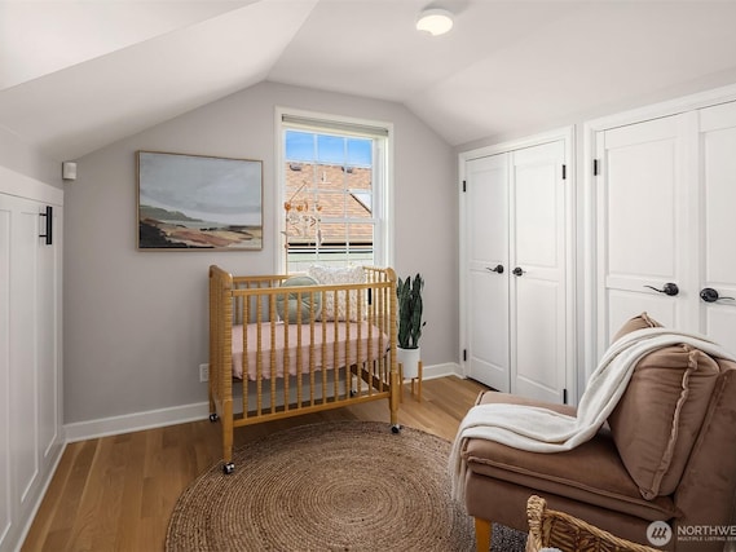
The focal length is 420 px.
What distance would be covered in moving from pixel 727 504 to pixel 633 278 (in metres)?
1.53

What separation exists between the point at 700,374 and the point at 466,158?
2756mm

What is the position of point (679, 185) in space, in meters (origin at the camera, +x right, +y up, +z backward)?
(1.65, 0.48, -2.30)

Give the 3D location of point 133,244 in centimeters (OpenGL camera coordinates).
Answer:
(-151, 20, -265)

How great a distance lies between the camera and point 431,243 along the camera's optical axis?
3.75m

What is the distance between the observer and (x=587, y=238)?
2.77 metres

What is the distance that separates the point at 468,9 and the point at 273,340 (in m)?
2.02

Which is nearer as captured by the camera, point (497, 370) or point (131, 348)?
point (131, 348)

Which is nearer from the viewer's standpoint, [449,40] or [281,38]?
[281,38]

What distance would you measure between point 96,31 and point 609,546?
204cm

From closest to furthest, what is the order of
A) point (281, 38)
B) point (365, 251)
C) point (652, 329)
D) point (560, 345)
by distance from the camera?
point (652, 329), point (281, 38), point (560, 345), point (365, 251)

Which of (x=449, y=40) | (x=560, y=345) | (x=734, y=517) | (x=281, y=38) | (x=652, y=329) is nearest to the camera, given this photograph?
(x=734, y=517)

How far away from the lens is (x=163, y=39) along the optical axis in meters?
1.40

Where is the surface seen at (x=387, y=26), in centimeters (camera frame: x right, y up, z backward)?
(11, 139, -235)

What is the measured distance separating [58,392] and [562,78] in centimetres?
349

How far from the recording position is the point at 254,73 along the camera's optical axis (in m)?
2.58

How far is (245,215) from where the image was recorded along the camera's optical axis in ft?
9.65

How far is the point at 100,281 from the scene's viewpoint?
2.57 meters

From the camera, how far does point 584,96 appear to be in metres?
2.67

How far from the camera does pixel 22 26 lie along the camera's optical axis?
1199 millimetres

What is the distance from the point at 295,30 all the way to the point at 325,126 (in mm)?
1189

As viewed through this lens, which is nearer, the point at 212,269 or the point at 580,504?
the point at 580,504

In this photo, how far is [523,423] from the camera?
1.65 m
